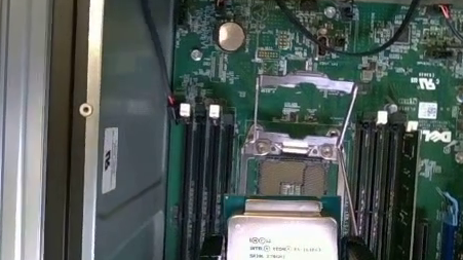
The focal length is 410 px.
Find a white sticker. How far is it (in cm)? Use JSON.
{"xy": [109, 176], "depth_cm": 18.9}
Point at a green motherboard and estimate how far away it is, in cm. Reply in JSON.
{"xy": [435, 83], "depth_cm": 28.8}
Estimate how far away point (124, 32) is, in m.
0.198
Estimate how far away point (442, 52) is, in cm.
27.9
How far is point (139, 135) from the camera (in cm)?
23.1
